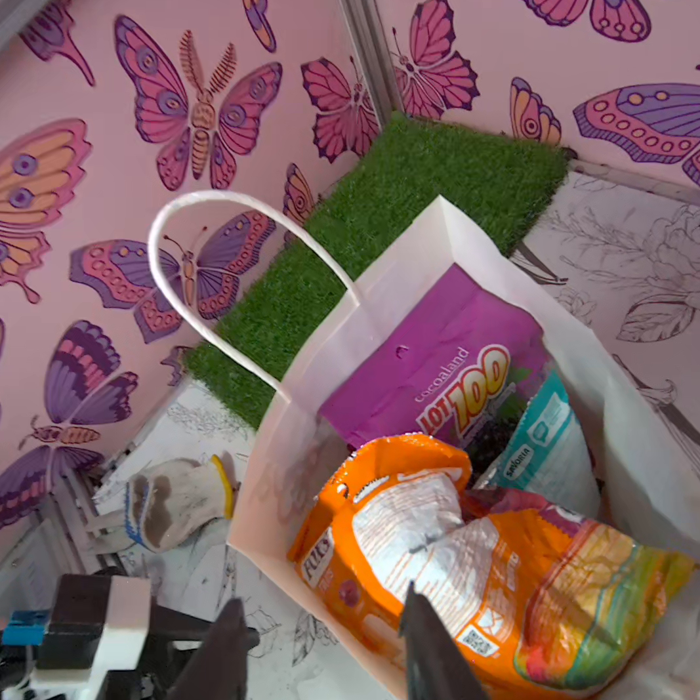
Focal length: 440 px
In this image, the purple packet at (454, 374) sits on the gripper's right.
For the fingertips to be even with the teal packet at (542, 464), the arm must advance 130 millimeters.
The sideways correction needed to align the end effector with the teal packet at (542, 464) is 116 millimeters to the right.
